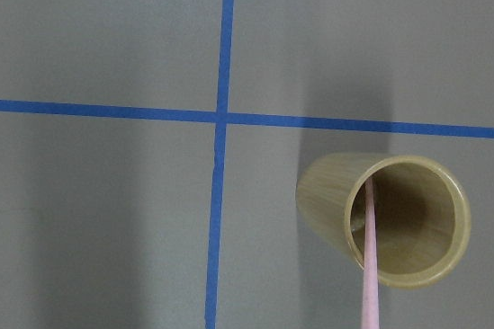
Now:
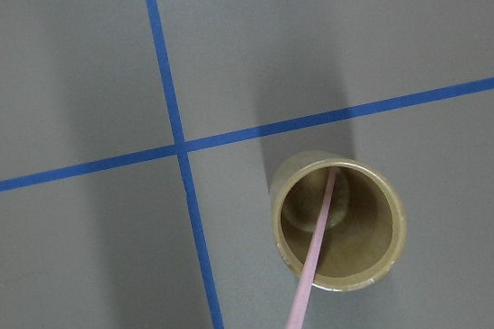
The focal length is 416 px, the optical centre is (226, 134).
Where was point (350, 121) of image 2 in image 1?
[390, 135]
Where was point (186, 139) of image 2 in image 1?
[229, 111]
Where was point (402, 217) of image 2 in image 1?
[467, 228]
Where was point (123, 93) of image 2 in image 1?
[178, 45]
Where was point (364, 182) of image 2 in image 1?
[417, 190]
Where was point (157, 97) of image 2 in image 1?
[211, 60]
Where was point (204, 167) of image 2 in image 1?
[240, 143]
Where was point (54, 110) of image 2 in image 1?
[98, 42]
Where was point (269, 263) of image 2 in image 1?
[278, 254]
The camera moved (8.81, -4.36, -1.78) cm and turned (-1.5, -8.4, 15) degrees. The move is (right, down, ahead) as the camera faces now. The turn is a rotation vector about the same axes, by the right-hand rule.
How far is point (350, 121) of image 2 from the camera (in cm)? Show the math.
Match in image 1: (390, 135)
Lens distortion: small
Corrected for the turn = (390, 135) rotated by (1.5, 8.4, -15) degrees = (458, 70)
Disparity in x = 458 - 350 = 108 px
Pixels from centre = 458 - 226 = 232 px
Depth = (focal length × move right - pixels from centre × move ahead) / disparity = (416 × 8.81 - 232 × (-1.78)) / 108 = (3664.96 - (-412.96)) / 108 = 4077.92 / 108 = 37.8 cm
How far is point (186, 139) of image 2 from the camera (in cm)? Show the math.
Match in image 1: (229, 111)
Lens distortion: small
Corrected for the turn = (229, 111) rotated by (1.5, 8.4, -15) degrees = (282, 92)
Disparity in x = 282 - 186 = 96 px
Pixels from centre = 282 - 226 = 56 px
Depth = (focal length × move right - pixels from centre × move ahead) / disparity = (416 × 8.81 - 56 × (-1.78)) / 96 = (3664.96 - (-99.68)) / 96 = 3764.64 / 96 = 39.2 cm
